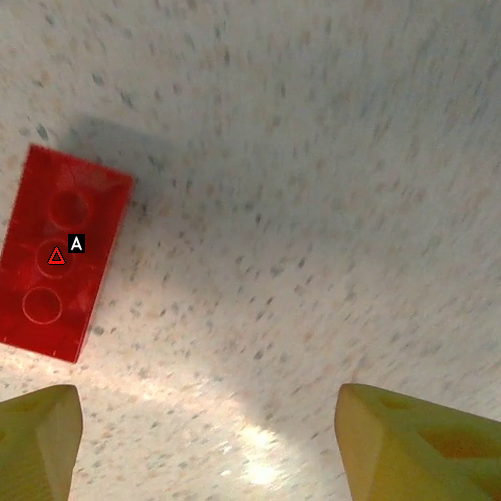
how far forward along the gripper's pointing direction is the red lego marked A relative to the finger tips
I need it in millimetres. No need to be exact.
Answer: 46
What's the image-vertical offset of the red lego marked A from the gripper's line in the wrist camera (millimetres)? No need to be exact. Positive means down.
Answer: -16
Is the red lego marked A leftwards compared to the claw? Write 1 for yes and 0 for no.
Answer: 1
